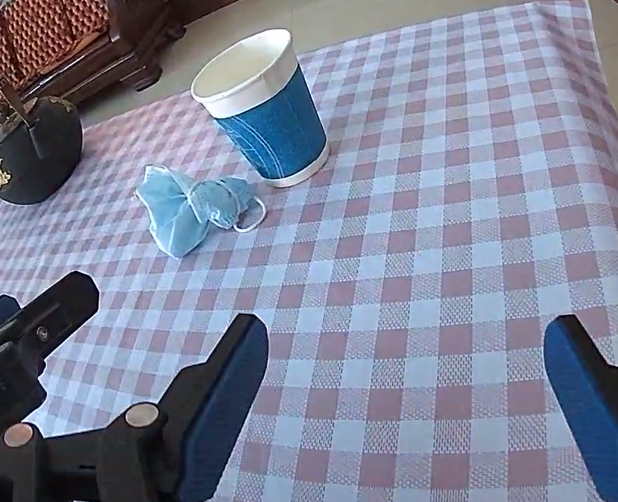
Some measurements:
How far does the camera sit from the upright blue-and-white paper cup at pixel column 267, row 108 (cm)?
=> about 25.8cm
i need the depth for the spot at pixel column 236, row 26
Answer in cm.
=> about 206.8cm
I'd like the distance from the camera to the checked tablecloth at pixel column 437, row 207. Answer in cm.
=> about 24.1cm
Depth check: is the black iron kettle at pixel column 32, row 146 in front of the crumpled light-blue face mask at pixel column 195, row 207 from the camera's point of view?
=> no
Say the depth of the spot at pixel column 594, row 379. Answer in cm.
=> about 7.7cm
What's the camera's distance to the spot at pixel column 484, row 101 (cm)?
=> about 27.7cm
